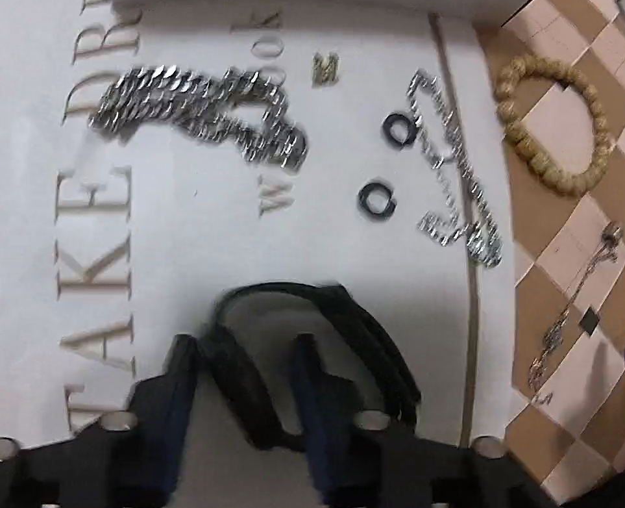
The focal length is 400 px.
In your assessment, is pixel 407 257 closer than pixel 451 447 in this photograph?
No

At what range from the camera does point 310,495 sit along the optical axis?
0.13 m

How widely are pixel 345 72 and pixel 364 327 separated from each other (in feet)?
0.31

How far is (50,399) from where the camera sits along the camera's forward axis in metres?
0.12

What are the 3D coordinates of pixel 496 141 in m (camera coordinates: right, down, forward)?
(0.080, -0.046, 0.153)

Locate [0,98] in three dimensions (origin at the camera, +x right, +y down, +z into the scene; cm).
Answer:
(-12.2, -6.3, 11.5)

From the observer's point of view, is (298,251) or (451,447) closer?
(451,447)

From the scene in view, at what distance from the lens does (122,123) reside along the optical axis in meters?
0.12

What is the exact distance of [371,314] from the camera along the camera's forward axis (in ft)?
0.45

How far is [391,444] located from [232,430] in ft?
0.23

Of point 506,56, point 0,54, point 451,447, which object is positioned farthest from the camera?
point 506,56

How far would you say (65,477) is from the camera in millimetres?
55

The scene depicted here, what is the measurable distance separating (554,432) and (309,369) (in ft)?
0.46

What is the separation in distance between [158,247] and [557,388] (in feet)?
0.60

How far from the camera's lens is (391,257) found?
0.461 ft

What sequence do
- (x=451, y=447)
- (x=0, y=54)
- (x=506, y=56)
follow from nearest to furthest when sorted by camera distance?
(x=451, y=447) → (x=0, y=54) → (x=506, y=56)

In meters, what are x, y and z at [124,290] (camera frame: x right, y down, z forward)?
(-0.062, 0.013, 0.122)

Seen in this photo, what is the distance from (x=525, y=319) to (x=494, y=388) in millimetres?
31

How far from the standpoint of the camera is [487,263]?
0.15 m

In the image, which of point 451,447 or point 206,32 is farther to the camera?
point 206,32

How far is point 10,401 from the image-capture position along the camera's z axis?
0.363 ft

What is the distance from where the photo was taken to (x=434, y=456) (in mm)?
76

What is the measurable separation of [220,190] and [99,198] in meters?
0.04
